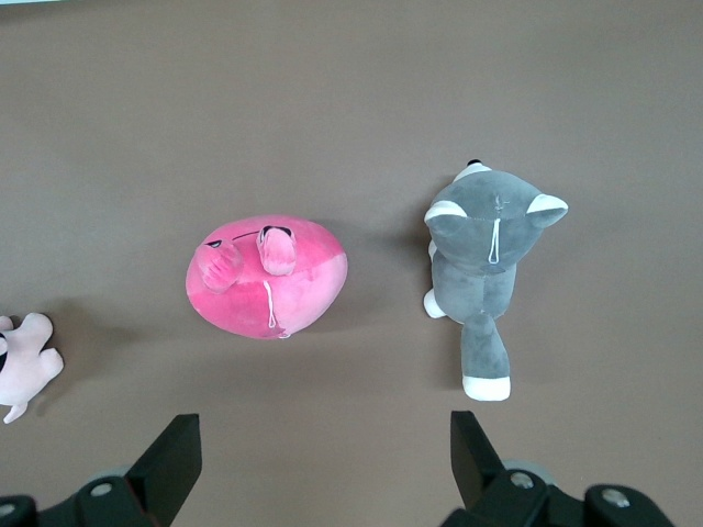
Looking at this frame, how far are the fingertips from the husky seen at (483, 264)? Give it in mm. Leave out the unit.
326
fingertips to the hot-pink plush toy seen at (269, 277), full move in tool frame pls
Give it in mm.
72 left / 16 up / 272 forward
